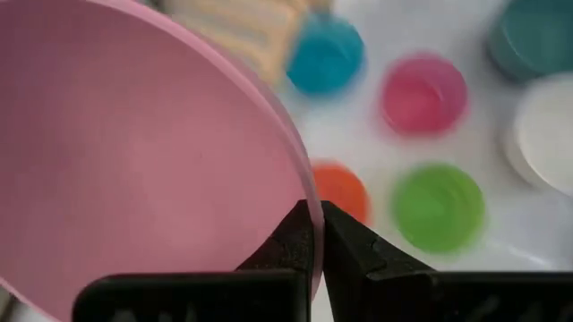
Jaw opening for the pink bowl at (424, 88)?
0.116 meters
